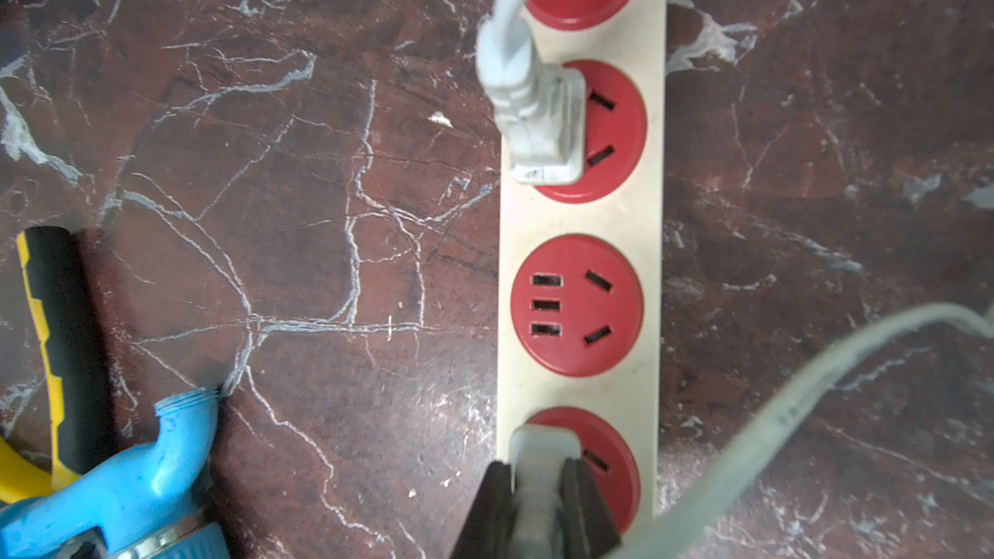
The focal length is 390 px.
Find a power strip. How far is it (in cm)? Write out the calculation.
Position in the image: (616, 394)
Endpoints: (500, 224), (661, 227)
Apparent span = √((661 − 500)² + (227 − 224)²) = 161 px
Real span ≈ 4.6 cm
Distance = focal length × real span ÷ apparent span = 390 × 4.6 ÷ 161 = 11.1 cm
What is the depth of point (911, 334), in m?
0.115
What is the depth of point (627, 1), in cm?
10.6
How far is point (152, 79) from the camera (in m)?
0.186
